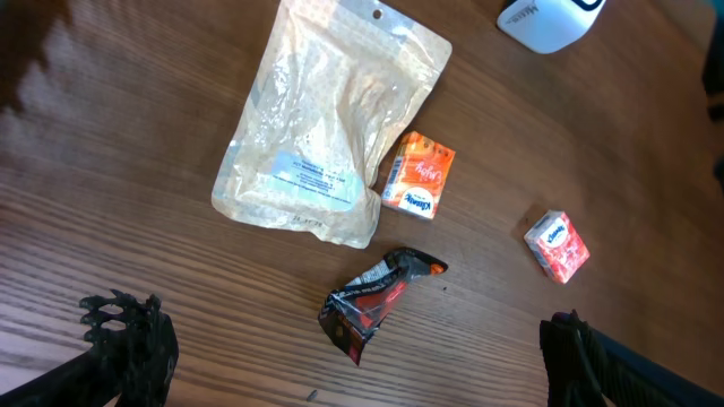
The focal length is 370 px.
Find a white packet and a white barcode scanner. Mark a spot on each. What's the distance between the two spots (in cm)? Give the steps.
White packet: at (353, 61), depth ≈ 32.4 cm
White barcode scanner: at (546, 23), depth ≈ 38.8 cm
Difference across the image ≈ 21.5 cm
Depth difference = 38.8 - 32.4 = 6.4 cm
Total distance = √(difference across the image² + depth difference²) = √(21.5² + 6.4²) = 22.4 cm
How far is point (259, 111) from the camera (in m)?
0.308
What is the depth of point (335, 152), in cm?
31.6
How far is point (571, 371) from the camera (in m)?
0.083
